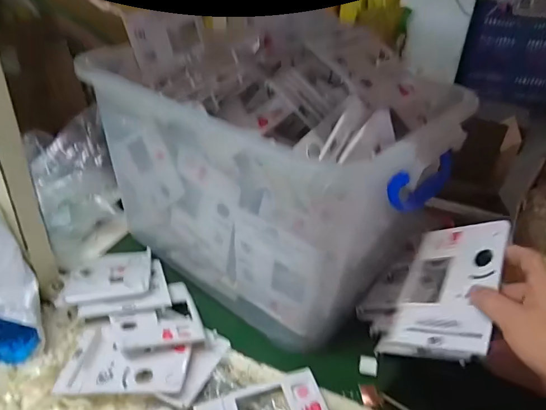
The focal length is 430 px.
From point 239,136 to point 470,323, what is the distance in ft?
1.000

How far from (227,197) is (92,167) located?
1.236ft

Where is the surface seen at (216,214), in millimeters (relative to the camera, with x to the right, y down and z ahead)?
(-72, 12, 538)

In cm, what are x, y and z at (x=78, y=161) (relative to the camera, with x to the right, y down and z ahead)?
(-34.8, -7.7, 75.9)

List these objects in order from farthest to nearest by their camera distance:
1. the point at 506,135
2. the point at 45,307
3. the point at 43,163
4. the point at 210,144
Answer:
the point at 506,135, the point at 43,163, the point at 45,307, the point at 210,144

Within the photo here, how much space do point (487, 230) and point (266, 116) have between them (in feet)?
0.941

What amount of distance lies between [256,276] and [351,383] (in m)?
0.178

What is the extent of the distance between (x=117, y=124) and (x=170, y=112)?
0.127m

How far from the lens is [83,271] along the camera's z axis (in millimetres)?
654

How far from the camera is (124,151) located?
0.632m

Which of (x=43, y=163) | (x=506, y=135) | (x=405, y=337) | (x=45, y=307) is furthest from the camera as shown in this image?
(x=506, y=135)

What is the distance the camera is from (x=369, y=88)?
0.544 m

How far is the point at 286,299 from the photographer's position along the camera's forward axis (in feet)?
1.747

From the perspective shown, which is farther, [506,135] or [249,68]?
[506,135]

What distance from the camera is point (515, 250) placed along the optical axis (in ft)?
1.306

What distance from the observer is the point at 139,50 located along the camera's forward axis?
0.657 metres

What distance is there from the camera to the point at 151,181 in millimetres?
599

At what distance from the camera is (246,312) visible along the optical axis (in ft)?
1.983

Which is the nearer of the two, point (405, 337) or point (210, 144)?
point (405, 337)

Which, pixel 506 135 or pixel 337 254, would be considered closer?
pixel 337 254

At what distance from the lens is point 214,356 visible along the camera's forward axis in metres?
0.542

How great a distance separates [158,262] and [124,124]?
22.8cm

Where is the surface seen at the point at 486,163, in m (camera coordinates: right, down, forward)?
(0.986, -0.192, 1.962)
